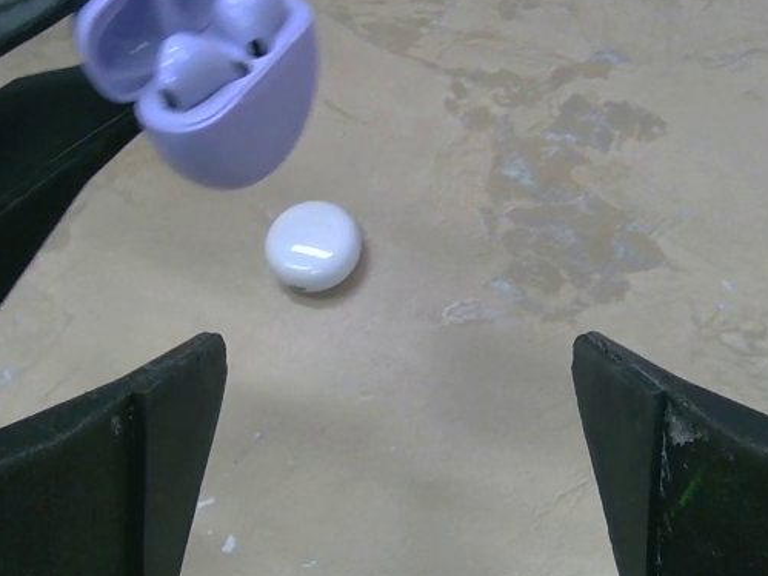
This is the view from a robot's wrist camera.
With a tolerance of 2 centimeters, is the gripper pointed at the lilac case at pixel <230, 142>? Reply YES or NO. NO.
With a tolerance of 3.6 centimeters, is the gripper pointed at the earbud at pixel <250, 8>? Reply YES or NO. NO.
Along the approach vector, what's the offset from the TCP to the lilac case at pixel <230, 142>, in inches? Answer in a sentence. Along the tool axis, the lilac case at pixel <230, 142> sits beyond the tool tip by 0.8 inches.
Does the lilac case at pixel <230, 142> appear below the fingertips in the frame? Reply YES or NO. NO.
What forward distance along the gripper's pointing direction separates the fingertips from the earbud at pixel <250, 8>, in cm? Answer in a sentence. Ignoring sideways offset, the earbud at pixel <250, 8> is ahead of the fingertips along the gripper's axis by 4.5 centimeters.
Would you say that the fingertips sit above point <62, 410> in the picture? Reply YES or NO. YES.
